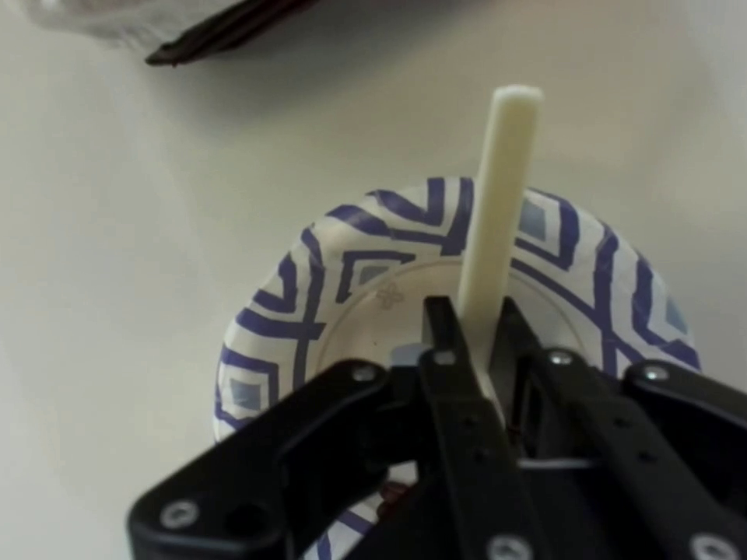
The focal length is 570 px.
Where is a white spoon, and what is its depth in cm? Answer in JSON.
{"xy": [499, 195], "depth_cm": 14.2}
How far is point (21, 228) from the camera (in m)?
0.216
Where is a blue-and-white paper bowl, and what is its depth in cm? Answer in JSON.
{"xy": [269, 327], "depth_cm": 17.5}
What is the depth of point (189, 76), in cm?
20.8
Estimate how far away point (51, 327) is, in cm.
21.8
